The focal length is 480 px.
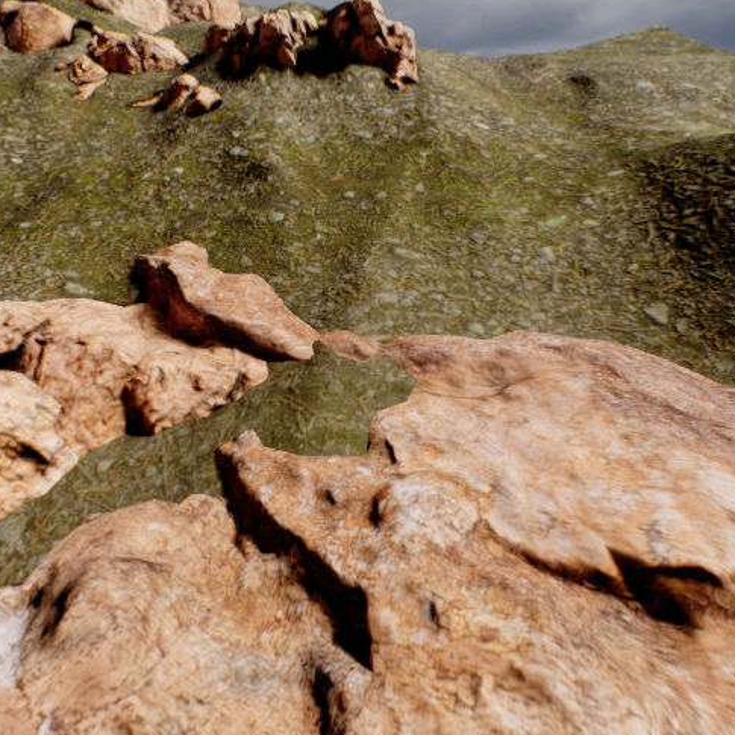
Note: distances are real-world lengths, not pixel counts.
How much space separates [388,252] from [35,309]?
2415cm

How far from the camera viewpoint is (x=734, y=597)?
17.1 meters

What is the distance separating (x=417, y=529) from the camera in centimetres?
1733

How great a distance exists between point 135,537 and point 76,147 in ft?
162

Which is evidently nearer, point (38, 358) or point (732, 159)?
point (38, 358)

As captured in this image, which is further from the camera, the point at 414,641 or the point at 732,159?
the point at 732,159

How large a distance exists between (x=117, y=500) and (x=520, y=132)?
158 ft

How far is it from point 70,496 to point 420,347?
64.2ft

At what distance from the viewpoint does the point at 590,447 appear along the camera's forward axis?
21.5 m

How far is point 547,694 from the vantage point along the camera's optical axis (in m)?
12.9

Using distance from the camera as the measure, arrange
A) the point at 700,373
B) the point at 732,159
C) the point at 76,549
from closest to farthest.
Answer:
1. the point at 76,549
2. the point at 700,373
3. the point at 732,159

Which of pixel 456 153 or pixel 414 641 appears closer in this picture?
pixel 414 641

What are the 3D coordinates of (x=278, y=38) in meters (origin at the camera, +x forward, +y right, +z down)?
(51.34, -10.23, -37.68)

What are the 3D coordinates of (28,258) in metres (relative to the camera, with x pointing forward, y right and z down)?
(36.34, -27.70, -8.90)

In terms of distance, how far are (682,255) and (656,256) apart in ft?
4.24

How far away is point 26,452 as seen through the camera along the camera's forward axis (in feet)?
79.3

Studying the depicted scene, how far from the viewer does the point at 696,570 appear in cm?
1695

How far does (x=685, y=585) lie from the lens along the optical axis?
55.4 feet

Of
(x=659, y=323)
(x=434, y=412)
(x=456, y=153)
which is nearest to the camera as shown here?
(x=434, y=412)

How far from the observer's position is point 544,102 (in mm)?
57480

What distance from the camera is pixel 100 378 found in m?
25.8

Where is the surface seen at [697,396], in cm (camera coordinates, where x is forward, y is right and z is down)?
(2407, 1499, 114)

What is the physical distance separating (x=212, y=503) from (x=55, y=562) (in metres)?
6.34
